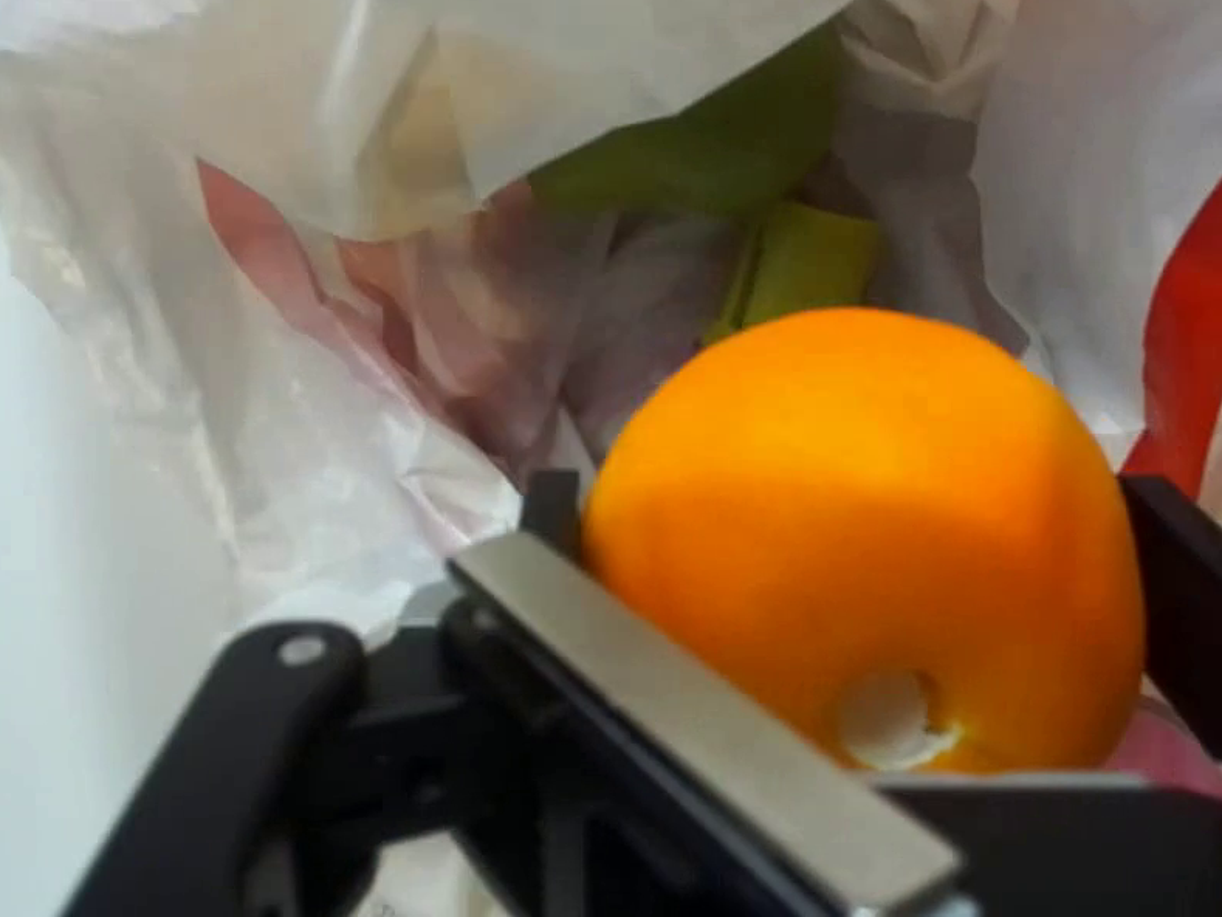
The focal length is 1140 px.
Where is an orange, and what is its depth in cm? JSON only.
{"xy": [861, 532], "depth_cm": 13.0}
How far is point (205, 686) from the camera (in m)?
0.103
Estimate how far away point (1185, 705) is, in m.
0.142
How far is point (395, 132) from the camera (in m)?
0.276
